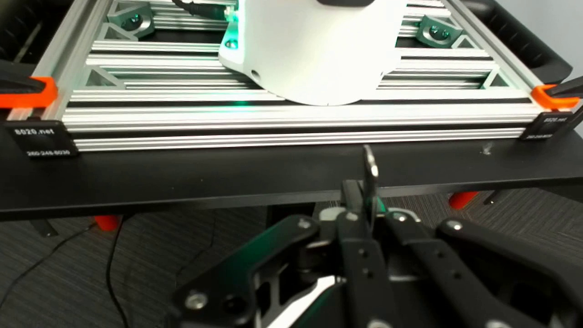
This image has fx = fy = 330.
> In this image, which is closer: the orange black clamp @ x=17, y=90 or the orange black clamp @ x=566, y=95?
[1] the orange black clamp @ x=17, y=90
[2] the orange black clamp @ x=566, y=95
1
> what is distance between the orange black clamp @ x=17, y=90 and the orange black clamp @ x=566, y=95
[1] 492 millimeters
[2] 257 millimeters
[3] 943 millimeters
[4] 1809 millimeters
1
